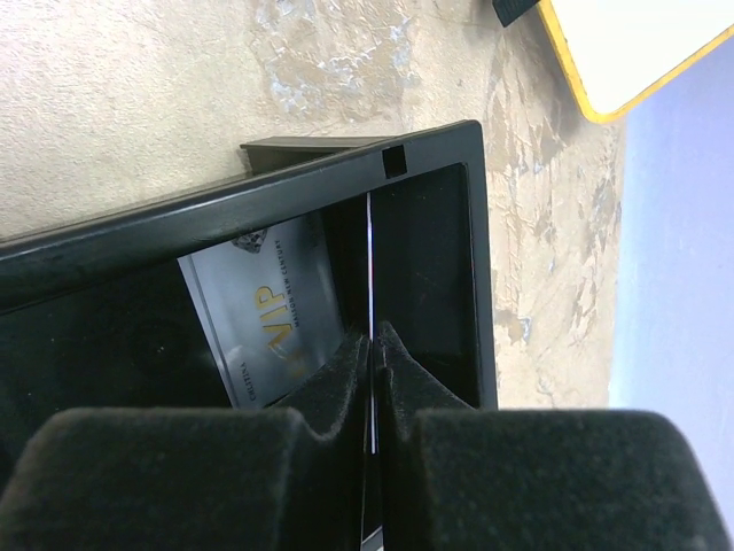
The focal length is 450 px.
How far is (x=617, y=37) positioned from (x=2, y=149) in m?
0.270

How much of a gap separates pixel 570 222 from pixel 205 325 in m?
0.264

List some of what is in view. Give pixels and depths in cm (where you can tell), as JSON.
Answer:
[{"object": "thin credit card", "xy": [372, 264]}, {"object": "black tray", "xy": [343, 171], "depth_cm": 9.8}]

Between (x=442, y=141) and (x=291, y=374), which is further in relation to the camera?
(x=291, y=374)

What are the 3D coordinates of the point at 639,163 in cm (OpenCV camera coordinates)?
(21.9, -9.8, 36.9)

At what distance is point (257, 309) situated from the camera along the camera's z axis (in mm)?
173

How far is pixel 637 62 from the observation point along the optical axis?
246mm

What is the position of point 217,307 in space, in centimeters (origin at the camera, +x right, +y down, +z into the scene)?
(-5.7, 0.9, 16.3)

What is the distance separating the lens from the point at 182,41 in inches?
5.61

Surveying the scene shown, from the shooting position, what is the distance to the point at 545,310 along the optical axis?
0.329 meters

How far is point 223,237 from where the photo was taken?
0.085m

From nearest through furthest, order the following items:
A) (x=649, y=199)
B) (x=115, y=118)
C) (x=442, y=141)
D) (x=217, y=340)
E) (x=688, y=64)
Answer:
(x=442, y=141)
(x=115, y=118)
(x=217, y=340)
(x=688, y=64)
(x=649, y=199)

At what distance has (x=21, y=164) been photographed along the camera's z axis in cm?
12.4

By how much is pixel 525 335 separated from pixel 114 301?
261mm

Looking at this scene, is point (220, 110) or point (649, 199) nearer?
point (220, 110)

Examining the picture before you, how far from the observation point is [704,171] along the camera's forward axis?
1.140 ft

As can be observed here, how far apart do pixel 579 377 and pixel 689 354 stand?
10.9 centimetres

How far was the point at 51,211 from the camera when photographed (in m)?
0.131
